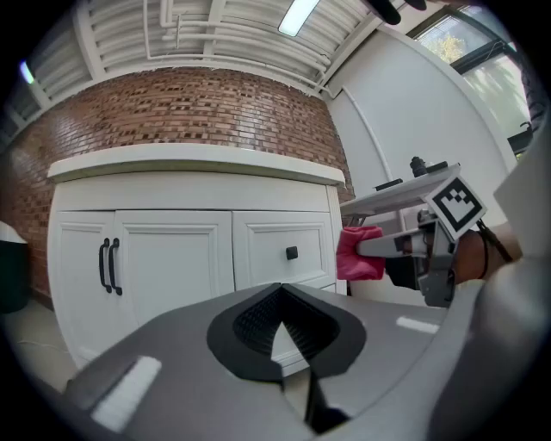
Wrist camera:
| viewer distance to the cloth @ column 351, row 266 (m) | 0.181 |
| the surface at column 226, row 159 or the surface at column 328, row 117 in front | surface at column 226, row 159 |
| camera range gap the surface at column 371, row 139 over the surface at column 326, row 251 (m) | 0.673 |
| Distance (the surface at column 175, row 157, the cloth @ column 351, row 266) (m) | 0.390 |
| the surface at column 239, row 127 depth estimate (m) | 0.861 |
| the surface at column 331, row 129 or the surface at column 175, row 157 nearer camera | surface at column 175, row 157 |
